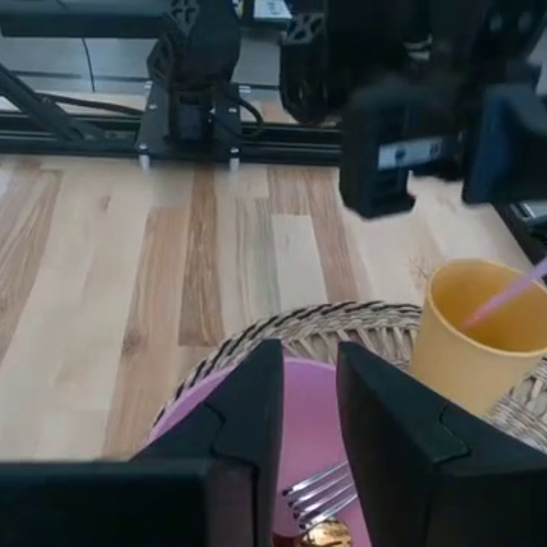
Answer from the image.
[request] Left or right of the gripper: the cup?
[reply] right
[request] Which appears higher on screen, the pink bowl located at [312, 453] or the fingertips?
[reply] the fingertips
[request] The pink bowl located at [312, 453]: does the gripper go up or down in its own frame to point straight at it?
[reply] down
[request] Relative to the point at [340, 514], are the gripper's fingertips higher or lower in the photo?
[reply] higher
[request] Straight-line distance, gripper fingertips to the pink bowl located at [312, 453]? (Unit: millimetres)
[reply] 214
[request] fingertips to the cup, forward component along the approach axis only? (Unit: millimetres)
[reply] 152
